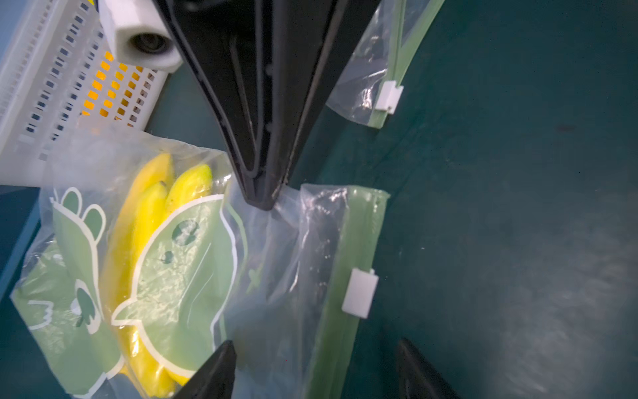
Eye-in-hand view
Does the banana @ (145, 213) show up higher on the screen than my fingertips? yes
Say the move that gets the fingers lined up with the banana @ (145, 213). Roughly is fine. 125 millimetres to the left and 11 millimetres up
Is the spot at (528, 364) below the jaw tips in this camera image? yes
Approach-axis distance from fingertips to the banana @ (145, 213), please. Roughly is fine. about 81 millimetres
